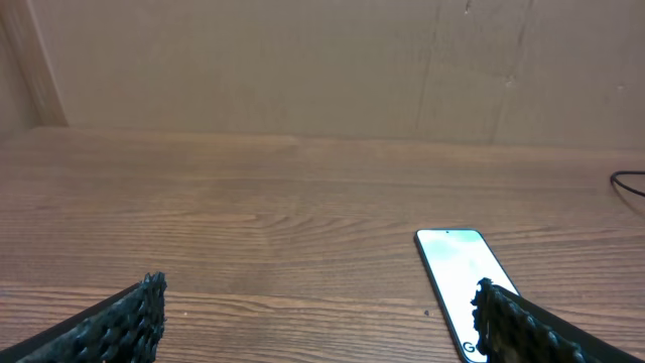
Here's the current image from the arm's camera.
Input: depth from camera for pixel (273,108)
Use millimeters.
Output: Pixel (273,108) is at a depth of 593 millimeters.
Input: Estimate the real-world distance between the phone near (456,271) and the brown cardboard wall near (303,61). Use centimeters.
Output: The distance of the phone near (456,271) from the brown cardboard wall near (303,61) is about 40.4 centimeters.
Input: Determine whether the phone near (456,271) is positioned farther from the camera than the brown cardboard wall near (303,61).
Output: no
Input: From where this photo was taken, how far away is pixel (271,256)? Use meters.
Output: Pixel (271,256) lies at roughly 0.342 meters from the camera.
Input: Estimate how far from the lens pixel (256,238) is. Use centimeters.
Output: Pixel (256,238) lies at roughly 36.5 centimeters from the camera.
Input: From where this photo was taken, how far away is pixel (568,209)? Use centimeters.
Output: From where the picture was taken, pixel (568,209) is about 43.2 centimeters away.
